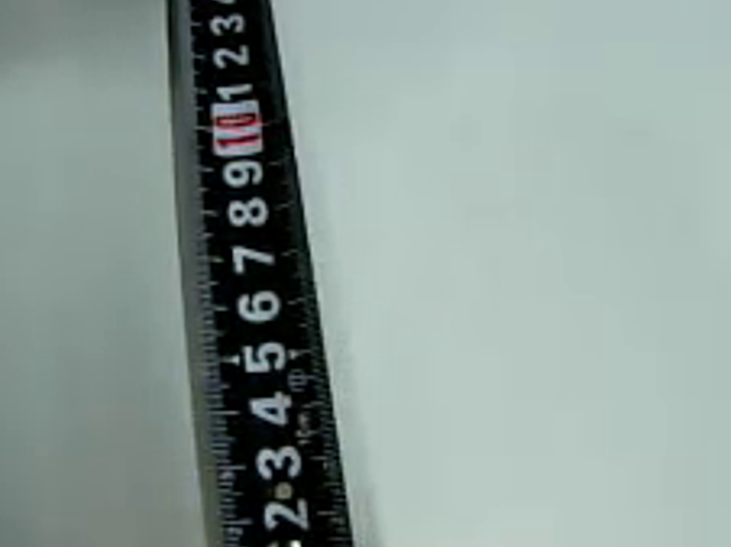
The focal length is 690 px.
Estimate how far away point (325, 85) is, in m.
0.159
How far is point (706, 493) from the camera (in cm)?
12.8
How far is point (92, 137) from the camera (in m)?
0.154
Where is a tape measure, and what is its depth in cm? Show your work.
Pixel: (263, 367)
Endpoints: (187, 288), (312, 270)
Size in the image = √((312 - 187)² + (288 - 270)²) = 126 px
True size ≈ 2.4 cm
Distance = focal length · true size / size in the image = 690 · 2.4 / 126 = 13.1 cm
